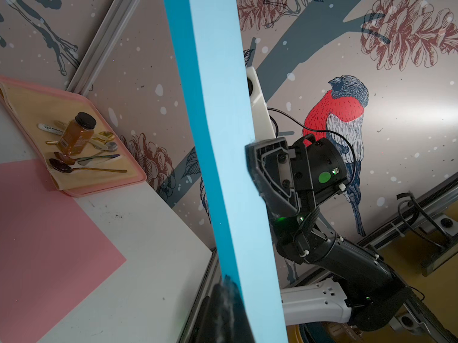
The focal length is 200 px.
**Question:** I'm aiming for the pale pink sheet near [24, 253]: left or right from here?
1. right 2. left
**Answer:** 2

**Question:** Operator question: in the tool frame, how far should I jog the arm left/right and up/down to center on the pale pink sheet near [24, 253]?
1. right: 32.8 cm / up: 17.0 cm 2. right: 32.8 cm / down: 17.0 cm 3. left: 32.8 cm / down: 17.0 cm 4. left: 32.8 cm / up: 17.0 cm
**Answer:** 3

